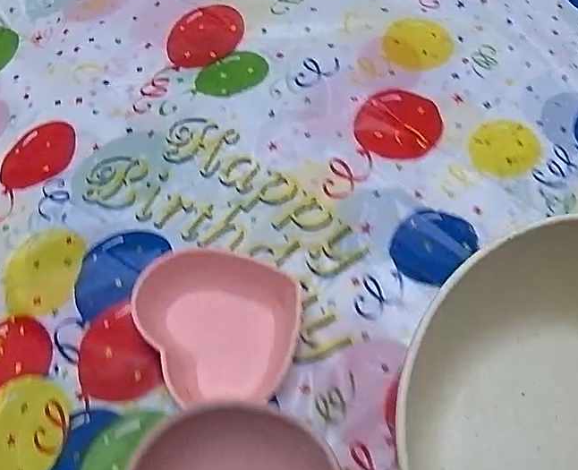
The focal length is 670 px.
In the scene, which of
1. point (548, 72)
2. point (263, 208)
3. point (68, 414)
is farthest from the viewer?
point (548, 72)

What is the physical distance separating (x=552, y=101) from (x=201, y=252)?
0.217m

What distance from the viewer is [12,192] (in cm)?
32.5

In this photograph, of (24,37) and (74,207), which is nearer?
(74,207)

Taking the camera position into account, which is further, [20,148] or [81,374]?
[20,148]

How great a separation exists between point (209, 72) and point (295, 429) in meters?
0.221

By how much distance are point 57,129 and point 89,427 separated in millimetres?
162

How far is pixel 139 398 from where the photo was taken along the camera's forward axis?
273 millimetres

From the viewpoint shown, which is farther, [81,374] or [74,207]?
[74,207]

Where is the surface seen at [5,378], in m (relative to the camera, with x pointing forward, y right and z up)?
(0.279, -0.130, -0.058)

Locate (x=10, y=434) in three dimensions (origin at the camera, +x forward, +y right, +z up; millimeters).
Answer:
(265, -125, -80)

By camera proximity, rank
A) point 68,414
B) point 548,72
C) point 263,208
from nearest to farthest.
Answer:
1. point 68,414
2. point 263,208
3. point 548,72

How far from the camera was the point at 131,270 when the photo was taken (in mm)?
303

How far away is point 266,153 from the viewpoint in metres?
0.336

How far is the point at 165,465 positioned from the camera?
0.678 ft

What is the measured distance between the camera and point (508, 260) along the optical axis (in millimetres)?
171

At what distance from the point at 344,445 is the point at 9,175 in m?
0.218

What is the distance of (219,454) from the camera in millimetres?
212

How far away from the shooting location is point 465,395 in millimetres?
171

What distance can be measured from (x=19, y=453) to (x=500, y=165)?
0.888 feet

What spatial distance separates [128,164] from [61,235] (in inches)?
1.93

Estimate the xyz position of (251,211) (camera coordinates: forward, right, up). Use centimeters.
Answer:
(31.9, -1.8, 1.1)

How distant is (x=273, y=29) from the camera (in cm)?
38.0
